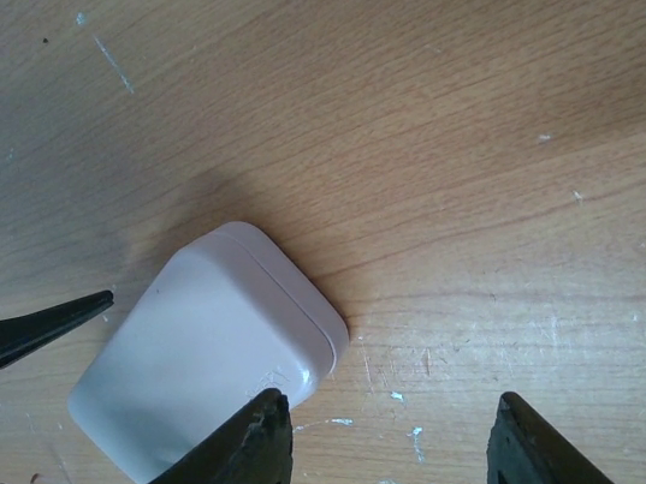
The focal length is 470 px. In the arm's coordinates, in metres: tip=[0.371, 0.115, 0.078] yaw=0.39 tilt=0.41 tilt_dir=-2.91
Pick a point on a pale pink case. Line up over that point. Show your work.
Pale pink case: at (231, 324)
Spot straight below the gripper: (474, 269)
Gap right in the picture ≈ -0.074 m
Gap up in the picture ≈ -0.020 m
Picture right, in the arm's axes = (cos(yaw), sin(yaw)) = (cos(0.39), sin(0.39)) = (0.925, 0.380)
Picture up, in the arm's axes = (-sin(yaw), cos(yaw)) = (-0.380, 0.925)
Move = gap right × picture right + gap up × picture up = -0.074 × (0.925, 0.380) + (-0.020) × (-0.380, 0.925) = (-0.061, -0.047) m
New position = tip + move = (0.371, 0.115) + (-0.061, -0.047) = (0.310, 0.068) m
Distance to move = √((-0.061)² + (-0.047)²) = 0.077 m
Already lined up (within 0.02 m)? 0.077 ≥ 0.02, so no
